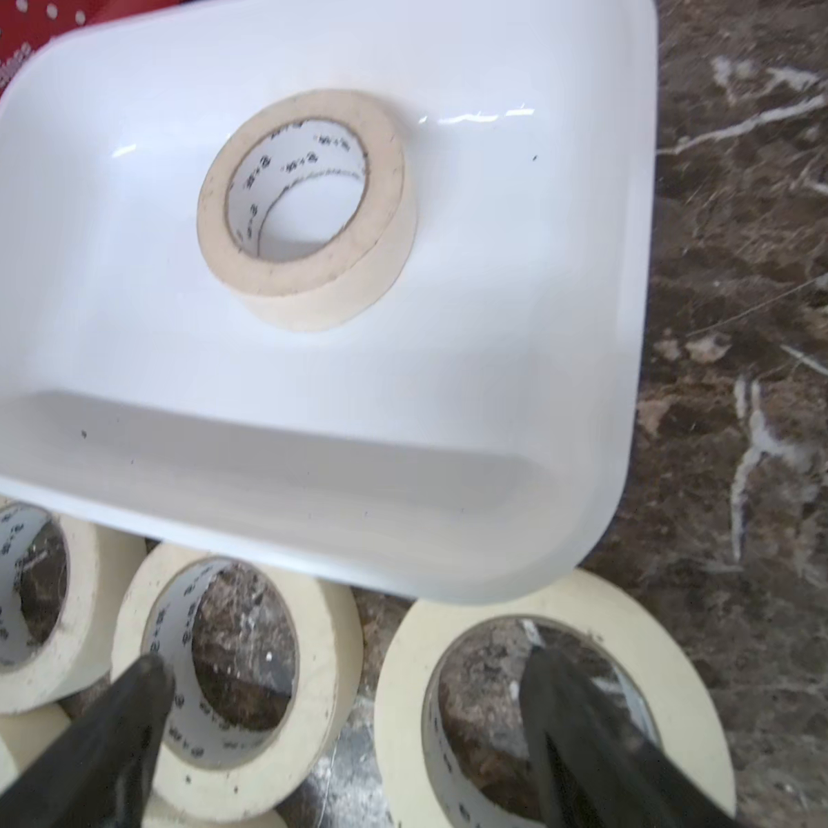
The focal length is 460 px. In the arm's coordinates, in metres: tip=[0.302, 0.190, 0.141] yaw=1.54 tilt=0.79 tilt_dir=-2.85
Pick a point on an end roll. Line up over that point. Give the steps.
End roll: pixel (412, 688)
Where the gripper would land: (424, 616)
Error right in the picture ≈ -0.005 m
Error up in the picture ≈ -0.025 m
Picture right, in the arm's axes = (cos(yaw), sin(yaw)) = (cos(1.54), sin(1.54)) = (0.031, 1.000)
Picture up, in the arm's axes = (-sin(yaw), cos(yaw)) = (-1.000, 0.031)
Move = error right * picture right + error up * picture up = -0.005 * (0.031, 1.000) + (-0.025) * (-1.000, 0.031) = (0.025, -0.006) m
Target = tip + move = (0.302, 0.190) + (0.025, -0.006) = (0.327, 0.184) m
Distance to move = sqrt(0.025^2 + (-0.006)^2) = 0.026 m
Lined up already (within 0.02 m)? 0.026 >= 0.02, so no
